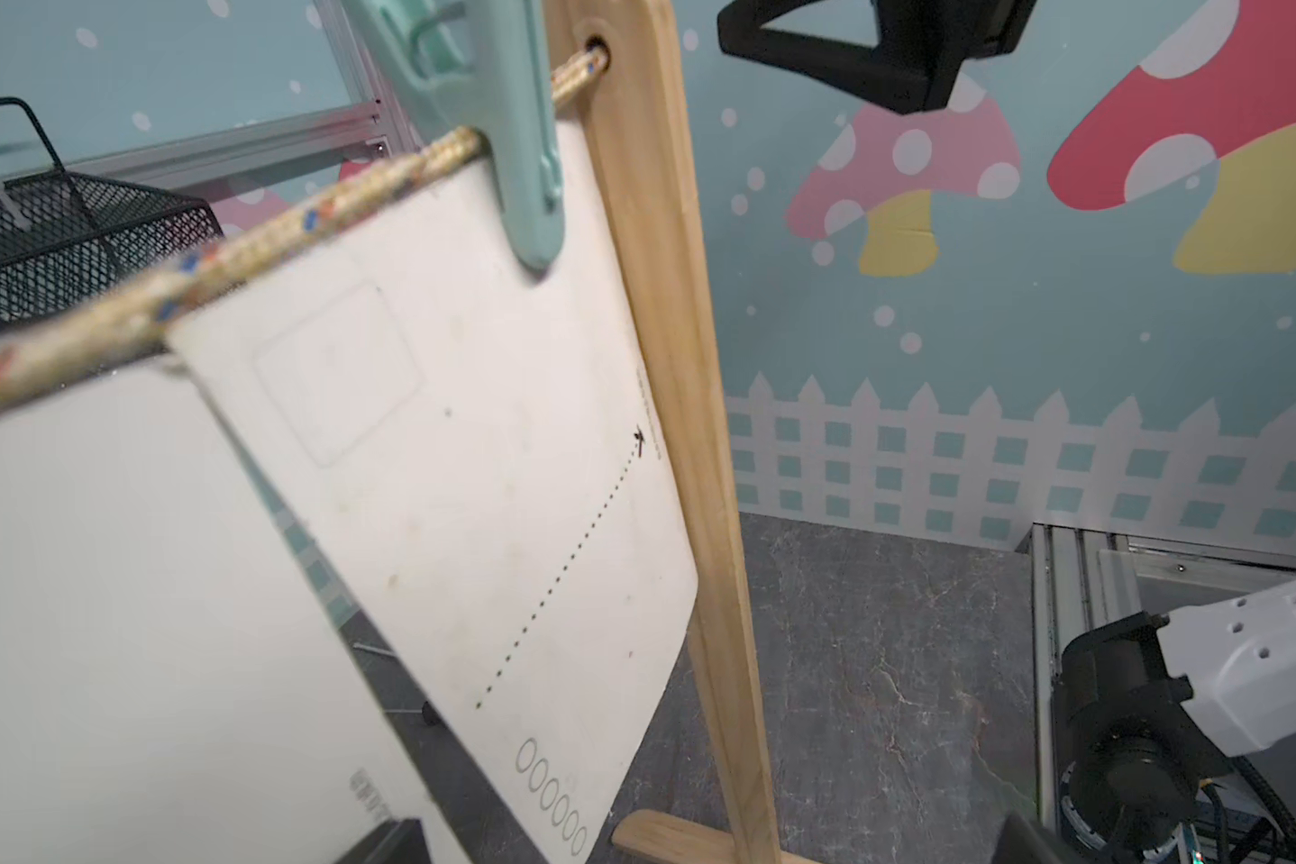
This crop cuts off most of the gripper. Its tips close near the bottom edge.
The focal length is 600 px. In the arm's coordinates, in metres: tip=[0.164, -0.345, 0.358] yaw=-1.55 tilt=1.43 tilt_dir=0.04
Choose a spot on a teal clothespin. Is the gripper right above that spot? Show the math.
Teal clothespin: pixel (493, 92)
Where the gripper would land: below the picture
Error right in the picture: about -0.020 m
Error up in the picture: about 0.058 m
Picture right, in the arm's axes = (cos(yaw), sin(yaw)) = (cos(-1.55), sin(-1.55)) = (0.021, -1.000)
Picture up, in the arm's axes = (-sin(yaw), cos(yaw)) = (1.000, 0.021)
Move = error right * picture right + error up * picture up = -0.020 * (0.021, -1.000) + 0.058 * (1.000, 0.021) = (0.058, 0.021) m
Goal = tip + move = (0.164, -0.345) + (0.058, 0.021) = (0.222, -0.324) m
Distance to move = sqrt(0.058^2 + 0.021^2) = 0.062 m
Lined up (within 0.02 m)? 0.062 >= 0.02, so no
